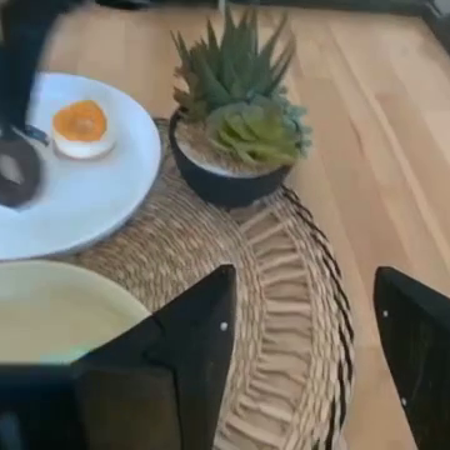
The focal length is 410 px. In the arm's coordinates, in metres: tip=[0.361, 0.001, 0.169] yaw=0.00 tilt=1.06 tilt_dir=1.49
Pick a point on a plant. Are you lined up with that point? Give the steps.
Plant: pixel (251, 131)
Where the gripper would land if lowered vertically: (248, 441)
Error right in the image ≈ -0.013 m
Error up in the image ≈ 0.180 m
Image right, in the arm's axes = (cos(yaw), sin(yaw)) = (cos(0.00), sin(0.00)) = (1.000, 0.000)
Image up, in the arm's axes = (-sin(yaw), cos(yaw)) = (0.000, 1.000)
Move = error right × image right + error up × image up = -0.013 × (1.000, 0.000) + 0.180 × (0.000, 1.000) = (-0.013, 0.180) m
Goal = tip + move = (0.361, 0.001) + (-0.013, 0.180) = (0.348, 0.181) m
Distance to move = √((-0.013)² + 0.180²) = 0.180 m
Lined up (within 0.02 m)? 0.180 ≥ 0.02, so no
